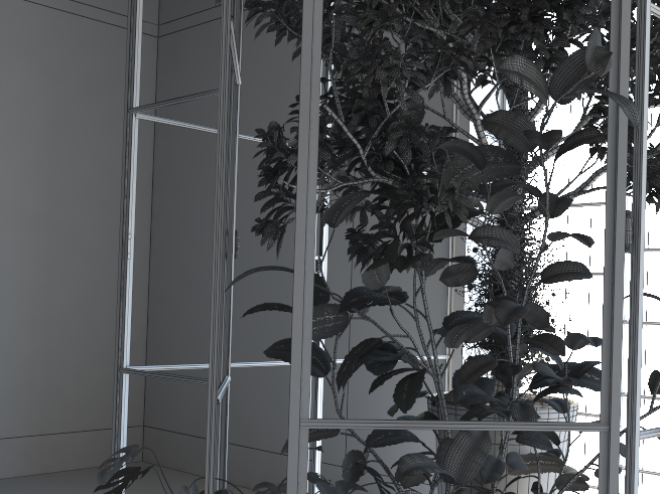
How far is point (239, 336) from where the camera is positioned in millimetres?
7074

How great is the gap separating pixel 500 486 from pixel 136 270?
535 cm

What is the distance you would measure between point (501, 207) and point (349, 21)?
2.70 feet

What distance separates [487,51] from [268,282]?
4012 mm

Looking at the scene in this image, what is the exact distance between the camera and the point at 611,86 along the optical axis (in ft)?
7.33

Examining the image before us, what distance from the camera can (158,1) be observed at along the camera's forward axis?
322 inches

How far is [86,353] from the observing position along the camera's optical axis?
7609 millimetres

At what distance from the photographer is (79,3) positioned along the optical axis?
766 centimetres

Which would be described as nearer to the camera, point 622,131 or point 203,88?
point 622,131

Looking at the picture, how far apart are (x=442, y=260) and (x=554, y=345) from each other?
2.75 feet

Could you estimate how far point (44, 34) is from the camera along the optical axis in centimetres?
745

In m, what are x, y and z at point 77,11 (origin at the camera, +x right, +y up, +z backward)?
(-2.08, 1.94, -7.65)

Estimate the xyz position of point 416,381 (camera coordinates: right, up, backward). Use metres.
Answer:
(0.29, -0.45, -2.96)

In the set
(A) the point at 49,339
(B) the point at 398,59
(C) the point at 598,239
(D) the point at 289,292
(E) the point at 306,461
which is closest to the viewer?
(E) the point at 306,461

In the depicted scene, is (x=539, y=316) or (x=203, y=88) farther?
(x=203, y=88)

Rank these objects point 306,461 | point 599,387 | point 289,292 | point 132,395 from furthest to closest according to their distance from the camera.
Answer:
point 132,395 > point 289,292 > point 599,387 > point 306,461

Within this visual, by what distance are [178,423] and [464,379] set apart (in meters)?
5.63

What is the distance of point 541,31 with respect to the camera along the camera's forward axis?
2.79 metres

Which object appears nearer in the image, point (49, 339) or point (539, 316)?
point (539, 316)

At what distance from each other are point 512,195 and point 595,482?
10.5 ft

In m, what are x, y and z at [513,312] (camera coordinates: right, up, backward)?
(0.45, -0.16, -2.19)

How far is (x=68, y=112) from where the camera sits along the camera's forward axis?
757 centimetres

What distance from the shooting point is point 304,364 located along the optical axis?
214cm
